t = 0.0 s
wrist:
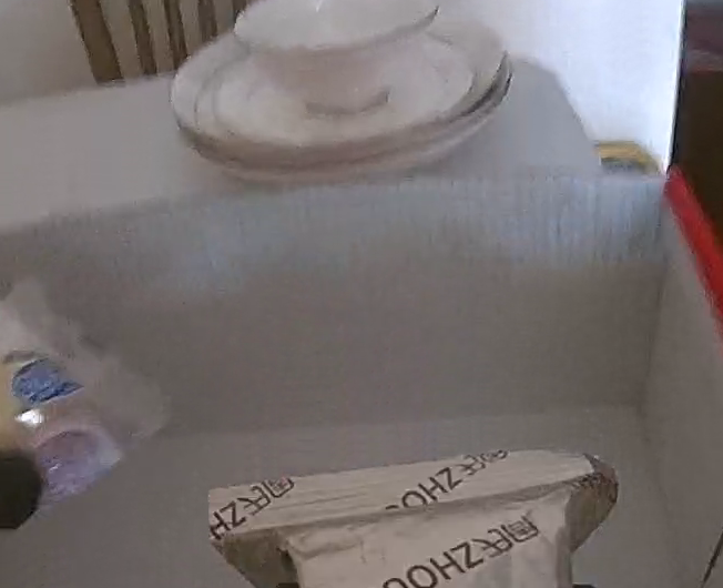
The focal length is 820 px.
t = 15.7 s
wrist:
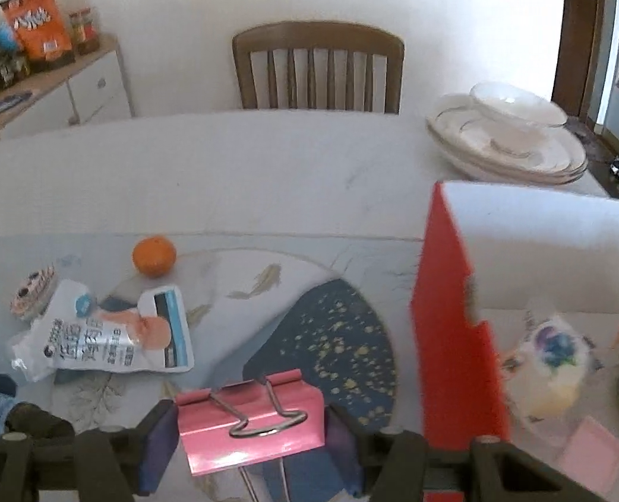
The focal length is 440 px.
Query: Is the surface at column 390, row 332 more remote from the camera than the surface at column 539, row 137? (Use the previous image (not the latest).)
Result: No.
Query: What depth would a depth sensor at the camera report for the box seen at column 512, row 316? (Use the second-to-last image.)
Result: 29.9 centimetres.
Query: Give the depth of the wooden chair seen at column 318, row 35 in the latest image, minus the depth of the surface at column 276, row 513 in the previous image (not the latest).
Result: 91.5 centimetres.
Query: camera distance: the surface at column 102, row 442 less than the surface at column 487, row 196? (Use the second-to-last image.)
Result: Yes.
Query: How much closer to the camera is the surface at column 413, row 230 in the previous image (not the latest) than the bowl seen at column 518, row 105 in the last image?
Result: 17.4 centimetres.
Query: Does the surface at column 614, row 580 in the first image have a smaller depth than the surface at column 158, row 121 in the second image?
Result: Yes.
